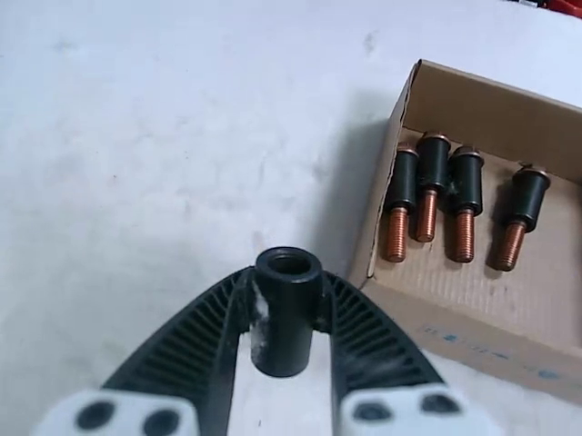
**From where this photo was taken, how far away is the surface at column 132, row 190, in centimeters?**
22.8 cm.

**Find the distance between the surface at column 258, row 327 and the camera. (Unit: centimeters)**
Close to 12.2 cm.

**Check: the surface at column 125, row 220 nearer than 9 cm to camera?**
no

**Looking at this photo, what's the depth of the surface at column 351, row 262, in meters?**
It's roughly 0.221 m from the lens.

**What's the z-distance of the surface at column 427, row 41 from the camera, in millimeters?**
335 mm or so.

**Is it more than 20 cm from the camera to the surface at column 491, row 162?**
yes

